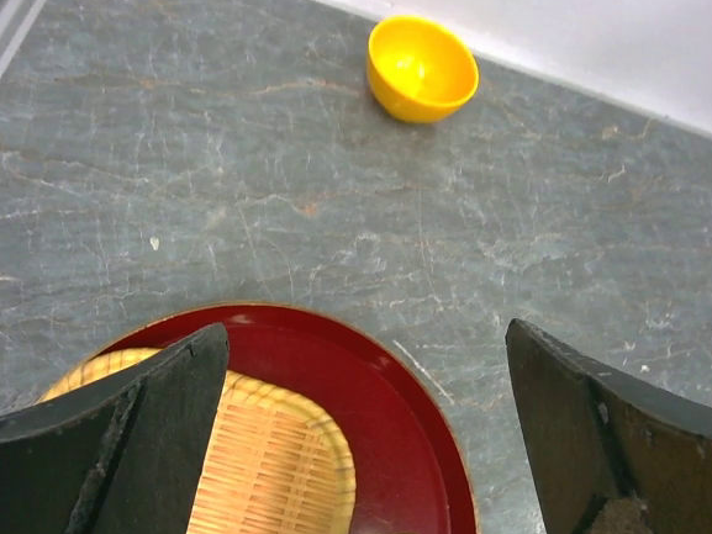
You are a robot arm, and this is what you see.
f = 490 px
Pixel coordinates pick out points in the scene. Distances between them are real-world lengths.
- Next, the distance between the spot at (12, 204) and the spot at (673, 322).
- approx. 59.9cm
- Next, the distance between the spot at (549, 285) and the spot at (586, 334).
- approx. 5.7cm
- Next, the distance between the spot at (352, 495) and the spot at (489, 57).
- approx. 51.2cm
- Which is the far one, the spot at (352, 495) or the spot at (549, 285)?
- the spot at (549, 285)
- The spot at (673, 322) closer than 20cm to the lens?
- no
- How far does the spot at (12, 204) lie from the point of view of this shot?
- approx. 35.7cm
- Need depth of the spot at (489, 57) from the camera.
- approx. 58.2cm
